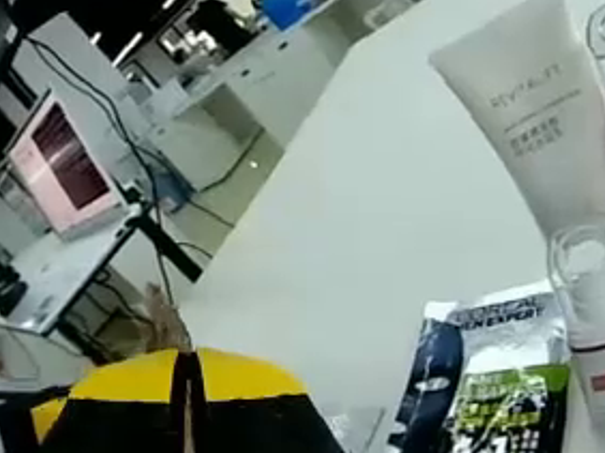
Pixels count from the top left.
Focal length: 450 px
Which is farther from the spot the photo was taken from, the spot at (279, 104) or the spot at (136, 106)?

spot at (136, 106)

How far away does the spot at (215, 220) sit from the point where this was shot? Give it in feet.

10.7

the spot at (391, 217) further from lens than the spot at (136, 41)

no

